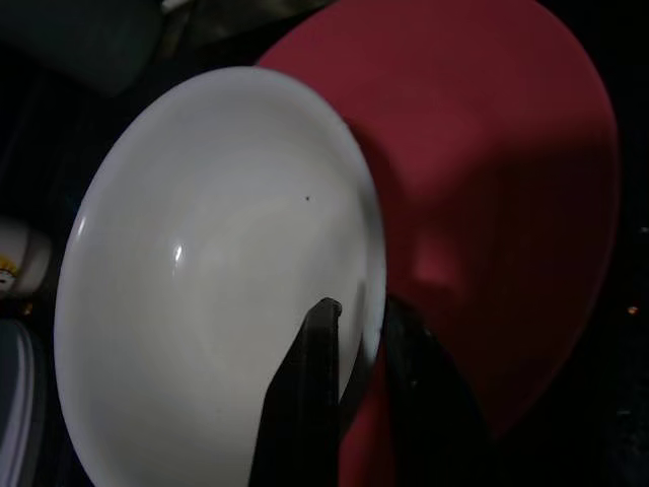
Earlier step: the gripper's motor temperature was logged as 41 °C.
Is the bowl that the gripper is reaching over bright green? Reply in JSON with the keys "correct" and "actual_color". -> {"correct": false, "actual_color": "white"}
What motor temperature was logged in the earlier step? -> 41 °C
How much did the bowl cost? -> Can't tell from a photo.
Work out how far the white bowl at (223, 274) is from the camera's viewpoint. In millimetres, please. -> 173 mm
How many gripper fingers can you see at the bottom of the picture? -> There are two gripper fingers.
